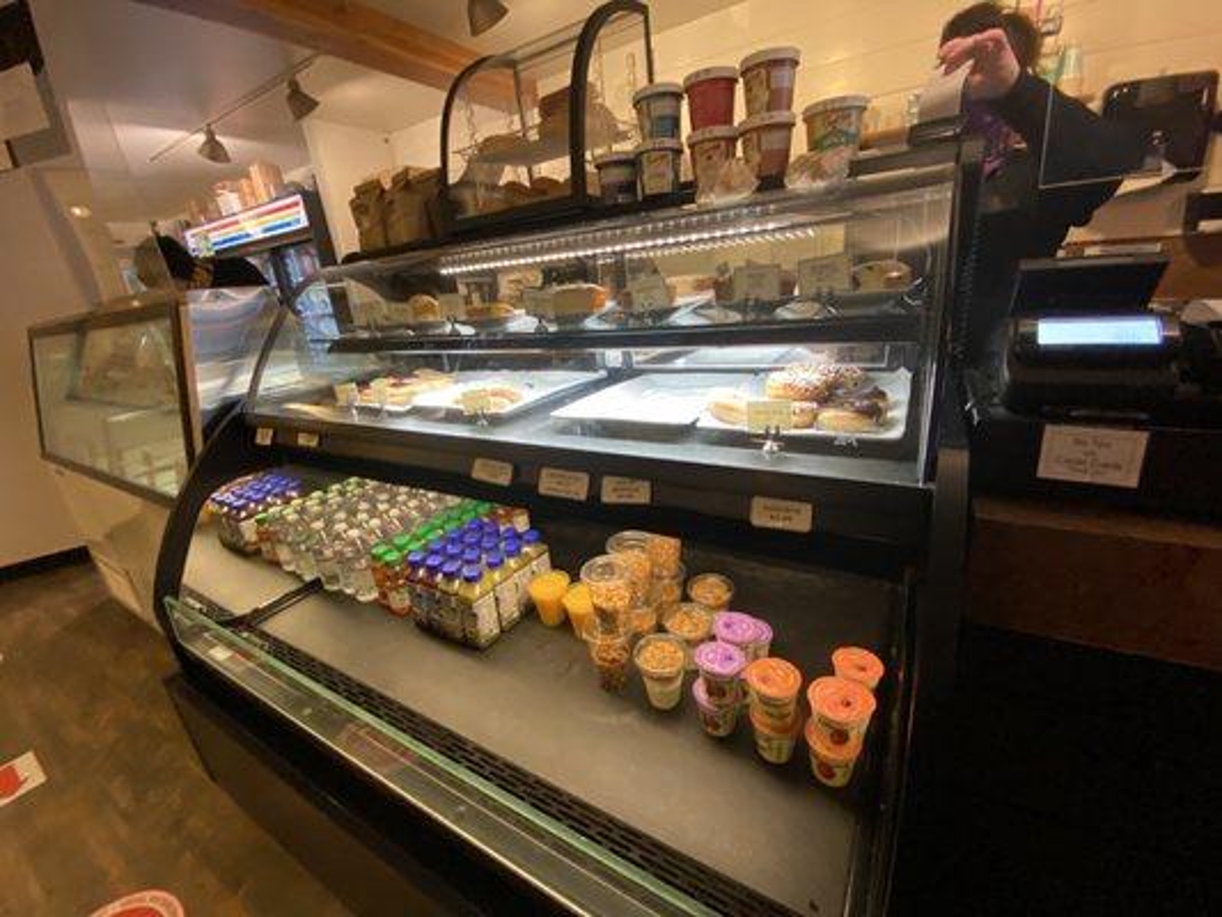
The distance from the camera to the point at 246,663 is 1325 millimetres.
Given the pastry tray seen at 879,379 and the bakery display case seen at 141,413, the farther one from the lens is the bakery display case.
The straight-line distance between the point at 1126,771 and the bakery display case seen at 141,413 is 2597 millimetres.
